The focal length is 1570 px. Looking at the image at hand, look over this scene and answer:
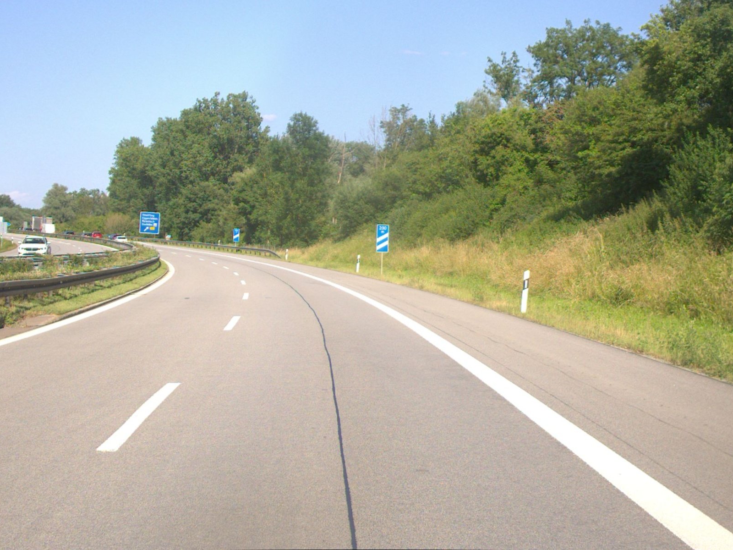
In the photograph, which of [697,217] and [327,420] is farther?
[697,217]

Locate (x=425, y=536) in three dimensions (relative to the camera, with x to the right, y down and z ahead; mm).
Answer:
(315, 1389, 8421)

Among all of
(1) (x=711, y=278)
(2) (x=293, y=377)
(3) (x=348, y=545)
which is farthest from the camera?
(1) (x=711, y=278)

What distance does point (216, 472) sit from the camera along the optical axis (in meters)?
10.8

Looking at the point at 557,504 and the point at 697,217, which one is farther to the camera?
the point at 697,217

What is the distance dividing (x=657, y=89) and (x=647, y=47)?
1.40 m

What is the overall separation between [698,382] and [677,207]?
31797mm

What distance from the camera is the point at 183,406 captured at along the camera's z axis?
1509 centimetres

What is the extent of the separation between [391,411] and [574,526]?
6.06 meters

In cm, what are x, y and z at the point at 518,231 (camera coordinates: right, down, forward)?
(723, -207, 7465)

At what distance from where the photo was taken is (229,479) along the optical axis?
1046 centimetres

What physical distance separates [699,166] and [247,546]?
146ft

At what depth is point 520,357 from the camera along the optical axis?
72.4ft

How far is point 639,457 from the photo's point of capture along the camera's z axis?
11620mm

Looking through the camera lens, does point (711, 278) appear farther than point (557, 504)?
Yes

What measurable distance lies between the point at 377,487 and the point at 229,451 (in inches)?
84.1

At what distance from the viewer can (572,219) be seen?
64858mm

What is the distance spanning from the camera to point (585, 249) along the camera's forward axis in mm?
49221

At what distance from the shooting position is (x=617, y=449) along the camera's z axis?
39.3 feet

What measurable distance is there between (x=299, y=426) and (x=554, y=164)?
64116 millimetres

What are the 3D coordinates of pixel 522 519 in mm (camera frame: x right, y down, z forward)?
(885, 1374, 8914)

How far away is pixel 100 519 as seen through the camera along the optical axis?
8.93 metres

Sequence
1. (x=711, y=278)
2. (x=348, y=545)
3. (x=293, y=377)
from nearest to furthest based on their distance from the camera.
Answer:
(x=348, y=545)
(x=293, y=377)
(x=711, y=278)
